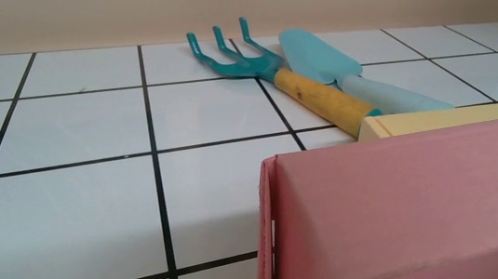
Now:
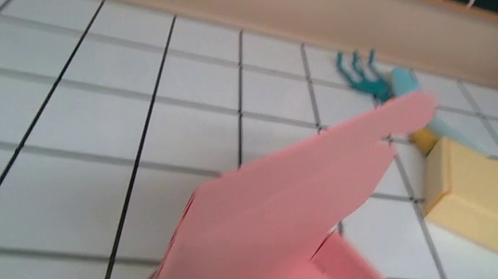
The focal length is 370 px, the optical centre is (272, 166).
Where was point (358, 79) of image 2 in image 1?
[231, 64]
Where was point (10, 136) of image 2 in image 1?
out of view
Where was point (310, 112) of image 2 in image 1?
[141, 133]
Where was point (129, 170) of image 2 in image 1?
out of view
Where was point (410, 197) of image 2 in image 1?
hidden
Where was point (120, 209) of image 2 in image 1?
out of view
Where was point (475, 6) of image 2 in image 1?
out of view
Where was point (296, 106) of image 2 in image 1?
[114, 131]
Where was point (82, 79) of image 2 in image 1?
out of view
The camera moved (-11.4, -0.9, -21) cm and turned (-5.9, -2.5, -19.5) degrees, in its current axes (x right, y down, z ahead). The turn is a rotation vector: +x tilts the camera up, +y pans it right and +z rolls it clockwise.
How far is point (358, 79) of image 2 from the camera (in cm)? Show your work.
Same point in image 1: (231, 64)
Lens distortion: small
Without the rotation = (231, 64) rotated by (5.9, 2.5, 19.5) degrees = (290, 17)
Shift in x = 290 - 358 = -68 px
Pixels from centre = 290 - 272 = 18 px
Depth = (focal length · move right - pixels from centre · move ahead) / shift = (370 · (-11.4) - 18 · (-21)) / (-68) = (-4218 - (-378)) / (-68) = -3840 / (-68) = 56.5 cm
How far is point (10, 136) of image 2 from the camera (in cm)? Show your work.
Same point in image 1: out of view, so can't triangulate
Depth ≈ 32.8 cm
